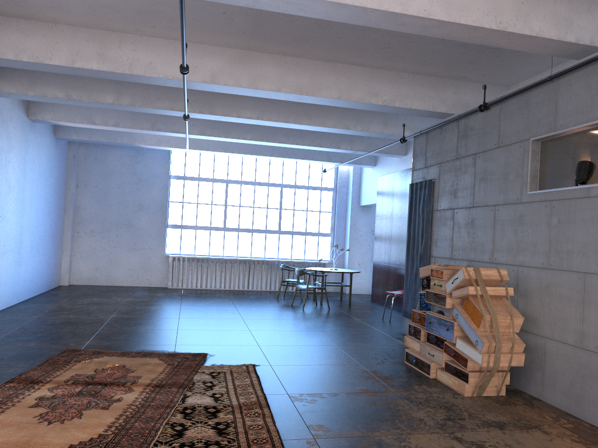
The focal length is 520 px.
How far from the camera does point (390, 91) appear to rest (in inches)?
291

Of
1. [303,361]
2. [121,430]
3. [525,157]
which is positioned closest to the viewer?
[121,430]

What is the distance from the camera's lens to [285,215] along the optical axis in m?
14.6

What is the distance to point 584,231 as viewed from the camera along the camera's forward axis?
479 cm

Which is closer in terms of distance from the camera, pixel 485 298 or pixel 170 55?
pixel 485 298

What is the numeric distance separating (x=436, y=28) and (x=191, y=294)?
9.47 meters

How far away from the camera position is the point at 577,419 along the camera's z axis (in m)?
4.68

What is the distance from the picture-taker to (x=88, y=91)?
26.6ft

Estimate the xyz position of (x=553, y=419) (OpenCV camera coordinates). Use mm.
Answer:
(2102, 1660, 4665)

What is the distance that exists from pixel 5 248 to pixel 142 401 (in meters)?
6.02

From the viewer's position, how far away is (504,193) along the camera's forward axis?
606cm

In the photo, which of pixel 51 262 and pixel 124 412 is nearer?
pixel 124 412

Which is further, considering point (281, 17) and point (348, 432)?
point (281, 17)

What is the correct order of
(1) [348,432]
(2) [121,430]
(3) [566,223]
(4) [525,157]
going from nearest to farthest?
(2) [121,430] → (1) [348,432] → (3) [566,223] → (4) [525,157]

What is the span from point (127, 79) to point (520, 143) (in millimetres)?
4979

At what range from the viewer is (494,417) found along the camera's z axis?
462cm

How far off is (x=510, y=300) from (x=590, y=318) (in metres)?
0.79

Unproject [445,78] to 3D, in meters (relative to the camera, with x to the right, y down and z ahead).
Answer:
(1.82, -2.31, 7.60)

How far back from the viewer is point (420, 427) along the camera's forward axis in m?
4.26

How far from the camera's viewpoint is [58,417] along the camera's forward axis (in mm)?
3986

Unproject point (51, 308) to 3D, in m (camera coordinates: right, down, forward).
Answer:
(-4.81, 1.32, 9.25)

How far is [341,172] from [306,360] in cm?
918

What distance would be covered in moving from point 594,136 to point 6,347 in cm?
689
